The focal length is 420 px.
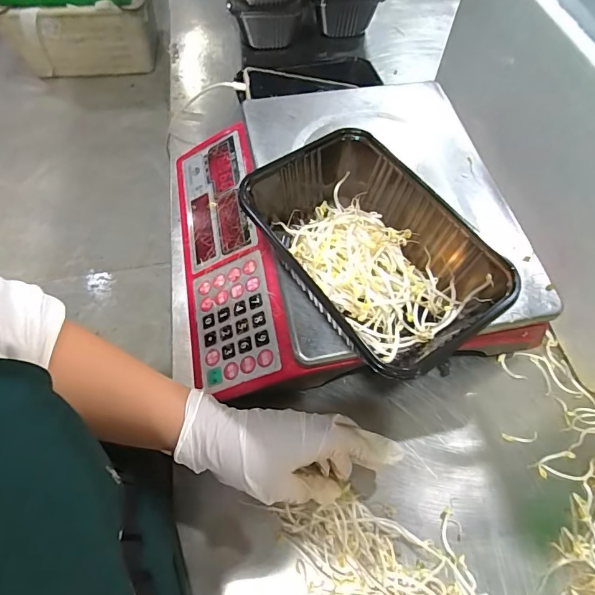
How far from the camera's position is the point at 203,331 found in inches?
15.31

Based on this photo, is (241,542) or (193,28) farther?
(193,28)

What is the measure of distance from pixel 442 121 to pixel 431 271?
0.20 metres

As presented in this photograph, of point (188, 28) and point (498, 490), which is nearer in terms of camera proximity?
point (498, 490)

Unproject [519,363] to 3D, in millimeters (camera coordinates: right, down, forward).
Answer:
(225, 67, 430)

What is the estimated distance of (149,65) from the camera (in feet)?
6.26

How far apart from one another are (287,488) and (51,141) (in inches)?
81.39

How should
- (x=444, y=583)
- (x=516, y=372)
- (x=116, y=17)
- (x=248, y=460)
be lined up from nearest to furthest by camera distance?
(x=248, y=460) → (x=444, y=583) → (x=516, y=372) → (x=116, y=17)

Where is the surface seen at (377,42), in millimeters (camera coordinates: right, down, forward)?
(132, -422, 702)

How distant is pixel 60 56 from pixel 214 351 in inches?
82.40

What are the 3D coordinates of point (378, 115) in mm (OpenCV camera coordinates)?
(86, -192, 448)

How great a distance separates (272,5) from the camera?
62.1cm

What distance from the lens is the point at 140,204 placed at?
1.57 metres

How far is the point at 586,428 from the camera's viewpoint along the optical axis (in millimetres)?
392

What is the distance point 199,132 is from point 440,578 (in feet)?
1.91

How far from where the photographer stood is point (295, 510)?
0.35 meters

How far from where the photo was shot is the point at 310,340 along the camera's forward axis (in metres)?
0.32

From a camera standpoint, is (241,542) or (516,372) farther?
(516,372)

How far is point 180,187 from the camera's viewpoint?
484 mm

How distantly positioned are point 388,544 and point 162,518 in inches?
7.10

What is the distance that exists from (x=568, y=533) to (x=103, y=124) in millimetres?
2060

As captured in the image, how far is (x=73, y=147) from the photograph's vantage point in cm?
179.5

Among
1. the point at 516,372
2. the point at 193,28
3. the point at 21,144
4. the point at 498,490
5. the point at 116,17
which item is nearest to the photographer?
the point at 498,490
